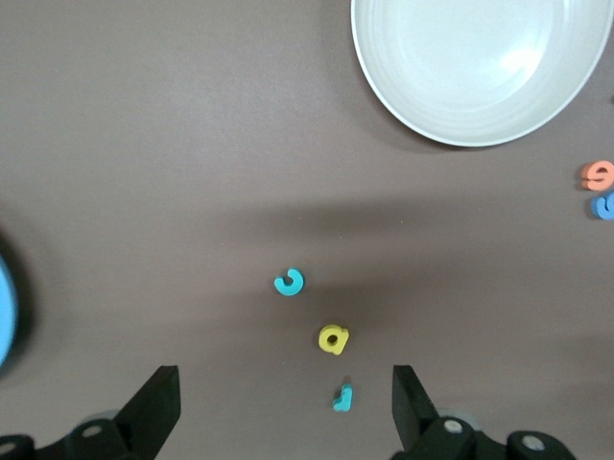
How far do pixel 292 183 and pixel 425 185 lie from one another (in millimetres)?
117

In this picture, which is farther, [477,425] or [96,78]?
[477,425]

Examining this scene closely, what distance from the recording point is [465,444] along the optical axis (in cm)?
9.8

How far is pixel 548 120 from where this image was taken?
29.2 cm

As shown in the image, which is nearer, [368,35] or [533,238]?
[368,35]

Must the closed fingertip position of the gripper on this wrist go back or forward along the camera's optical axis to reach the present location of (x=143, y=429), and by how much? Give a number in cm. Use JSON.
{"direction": "back", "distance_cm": 4.6}

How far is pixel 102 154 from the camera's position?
1.012 feet

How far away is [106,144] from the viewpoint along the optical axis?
0.31 metres

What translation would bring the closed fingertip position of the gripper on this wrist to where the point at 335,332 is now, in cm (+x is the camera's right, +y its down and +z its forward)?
(3.4, 2.8, 18.0)

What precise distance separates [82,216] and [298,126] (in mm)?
201

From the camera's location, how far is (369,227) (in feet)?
1.09

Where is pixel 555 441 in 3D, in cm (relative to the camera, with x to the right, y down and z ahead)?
(6.4, 5.4, 9.6)

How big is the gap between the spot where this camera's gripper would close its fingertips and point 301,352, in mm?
195

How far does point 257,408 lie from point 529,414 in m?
0.28

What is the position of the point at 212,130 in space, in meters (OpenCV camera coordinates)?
(-0.081, -0.086, 0.308)

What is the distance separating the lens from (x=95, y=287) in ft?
1.09

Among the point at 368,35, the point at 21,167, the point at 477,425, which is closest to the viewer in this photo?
the point at 368,35

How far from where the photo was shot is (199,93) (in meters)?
0.30

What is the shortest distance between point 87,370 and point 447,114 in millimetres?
396

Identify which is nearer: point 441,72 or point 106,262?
point 441,72

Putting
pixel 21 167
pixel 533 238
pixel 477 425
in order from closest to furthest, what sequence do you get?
pixel 21 167
pixel 533 238
pixel 477 425

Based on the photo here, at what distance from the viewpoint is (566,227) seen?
1.111 feet

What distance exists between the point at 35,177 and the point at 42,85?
0.07 meters

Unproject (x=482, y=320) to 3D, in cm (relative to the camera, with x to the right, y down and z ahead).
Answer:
(16.5, 8.3, 35.4)

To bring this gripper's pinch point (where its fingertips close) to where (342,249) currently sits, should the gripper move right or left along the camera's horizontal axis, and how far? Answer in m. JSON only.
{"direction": "right", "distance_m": 0.039}

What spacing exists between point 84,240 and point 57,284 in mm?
50

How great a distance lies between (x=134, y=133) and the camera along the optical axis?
0.31 m
